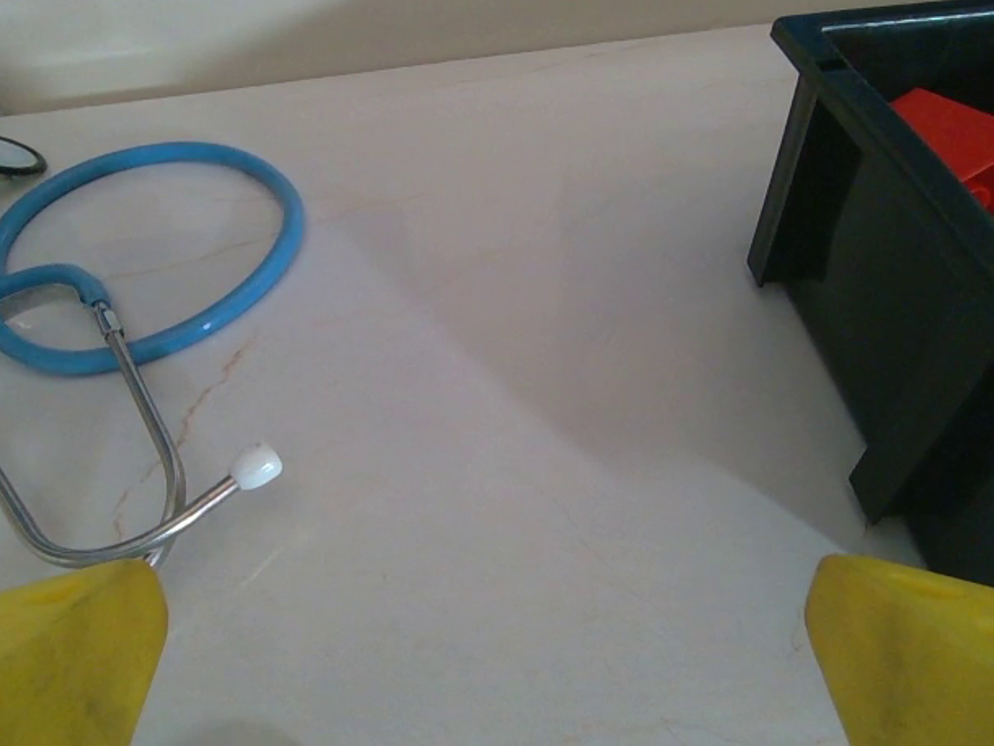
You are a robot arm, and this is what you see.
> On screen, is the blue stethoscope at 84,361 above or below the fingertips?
The blue stethoscope at 84,361 appears above the fingertips in the photo.
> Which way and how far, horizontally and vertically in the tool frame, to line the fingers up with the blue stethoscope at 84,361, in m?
It's 0.140 metres left and 0.029 metres down.
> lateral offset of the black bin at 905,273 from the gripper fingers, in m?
Probably 0.102 metres right.
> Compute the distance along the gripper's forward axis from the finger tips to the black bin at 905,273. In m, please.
Approximately 0.078 metres.
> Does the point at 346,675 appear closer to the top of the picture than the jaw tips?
No.
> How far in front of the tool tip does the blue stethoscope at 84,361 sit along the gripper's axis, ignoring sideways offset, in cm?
About 13.2 centimetres along the axis.
